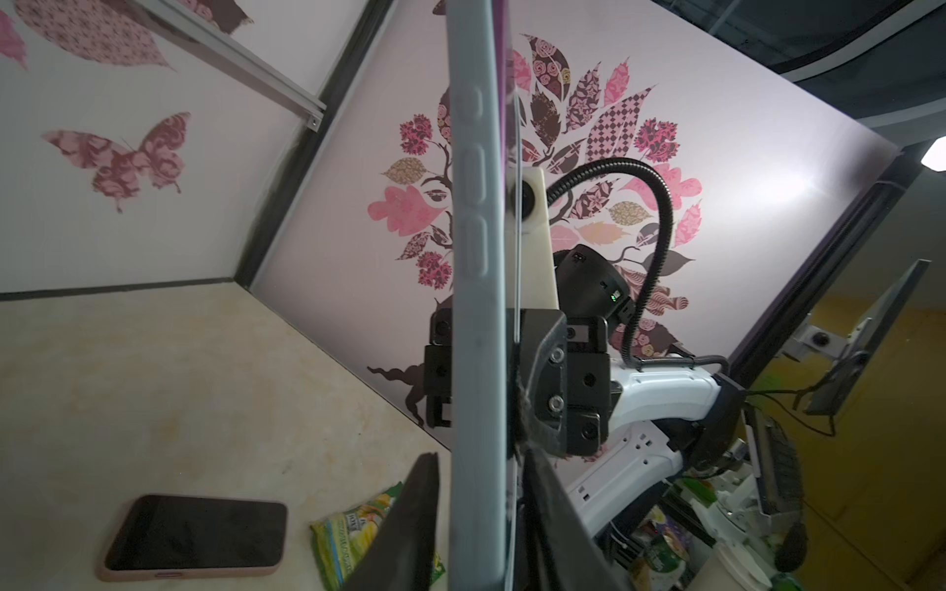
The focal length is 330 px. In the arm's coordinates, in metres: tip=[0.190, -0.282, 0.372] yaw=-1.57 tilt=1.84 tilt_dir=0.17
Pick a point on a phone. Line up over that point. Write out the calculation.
Phone: pixel (182, 536)
Going straight down, the gripper lands: below the image
Offset right in the image ≈ -0.138 m
Offset up in the image ≈ 0.209 m
Image right, in the arm's axes = (cos(yaw), sin(yaw)) = (cos(-1.57), sin(-1.57)) = (0.001, -1.000)
Image up, in the arm's axes = (-sin(yaw), cos(yaw)) = (1.000, 0.001)
Move = offset right * image right + offset up * image up = -0.138 * (0.001, -1.000) + 0.209 * (1.000, 0.001) = (0.209, 0.138) m
Goal = tip + move = (0.190, -0.282) + (0.209, 0.138) = (0.399, -0.144) m
Distance to move = sqrt(0.209^2 + 0.138^2) = 0.250 m
Lined up before moving (within 0.02 m)? 0.250 >= 0.02, so no
